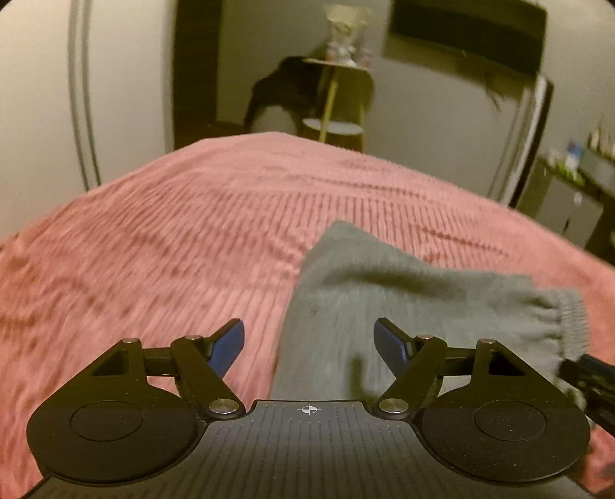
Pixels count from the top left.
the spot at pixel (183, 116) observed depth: 222.3 centimetres
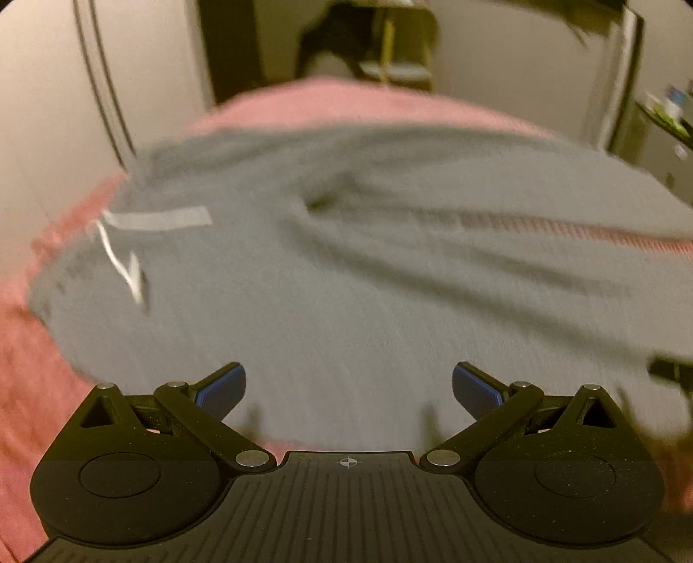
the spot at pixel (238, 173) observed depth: 35.1 centimetres
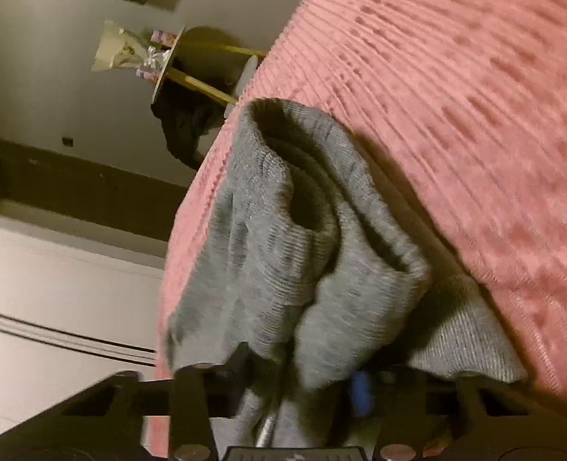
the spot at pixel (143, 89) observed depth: 193.8 centimetres
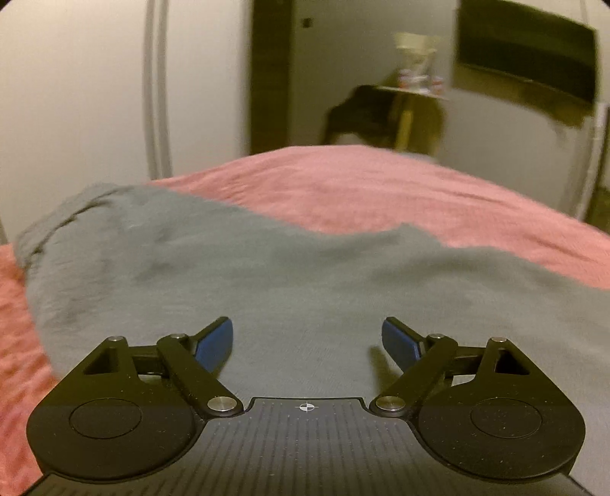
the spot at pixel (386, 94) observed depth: 160.4 centimetres
